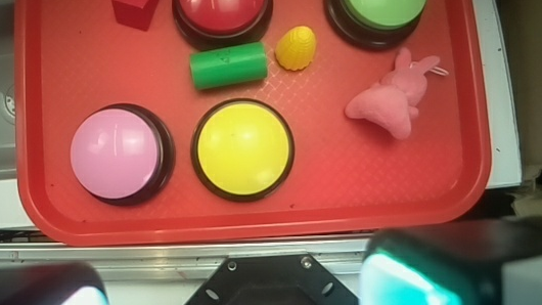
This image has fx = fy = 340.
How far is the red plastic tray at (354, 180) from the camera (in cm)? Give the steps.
Actual size ≈ 40.5 cm
Opposite edges: (16, 81), (479, 67)
Size in the image = √((479 − 16)² + (81 − 67)²) = 463 px
Distance from the camera = focal length × actual size ÷ size in the image = 340 × 40.5 ÷ 463 = 29.7 cm
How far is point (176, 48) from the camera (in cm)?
29.8
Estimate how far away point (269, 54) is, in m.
0.30
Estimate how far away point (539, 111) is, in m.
0.28
